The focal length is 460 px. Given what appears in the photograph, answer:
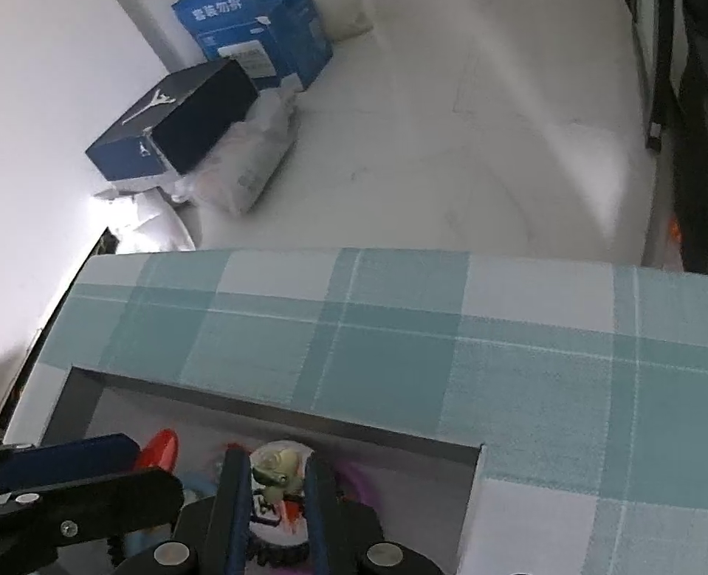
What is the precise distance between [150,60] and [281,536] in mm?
1247

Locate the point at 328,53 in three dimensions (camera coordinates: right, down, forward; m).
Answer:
(-0.050, -0.729, 1.284)

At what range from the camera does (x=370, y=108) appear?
1086 millimetres

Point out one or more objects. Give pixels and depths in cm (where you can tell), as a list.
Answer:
- small pale green-and-cream charm (275, 468): 16.5 cm
- purple ring (356, 485)

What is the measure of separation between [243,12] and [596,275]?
1158 mm

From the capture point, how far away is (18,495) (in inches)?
3.44

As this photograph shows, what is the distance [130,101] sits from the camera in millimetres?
1001

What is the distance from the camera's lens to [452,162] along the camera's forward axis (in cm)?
90.5

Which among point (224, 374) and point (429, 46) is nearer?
point (224, 374)

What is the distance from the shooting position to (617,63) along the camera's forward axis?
0.98m

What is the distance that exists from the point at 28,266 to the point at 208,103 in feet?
1.77

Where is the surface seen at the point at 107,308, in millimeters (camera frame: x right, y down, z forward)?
(-171, 12, 284)

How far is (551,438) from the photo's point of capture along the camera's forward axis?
0.17 metres

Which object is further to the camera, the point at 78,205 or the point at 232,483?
the point at 78,205

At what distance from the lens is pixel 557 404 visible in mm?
173

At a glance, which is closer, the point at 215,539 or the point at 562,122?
the point at 215,539

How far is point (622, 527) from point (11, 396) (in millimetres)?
1086

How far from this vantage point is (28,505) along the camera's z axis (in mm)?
84
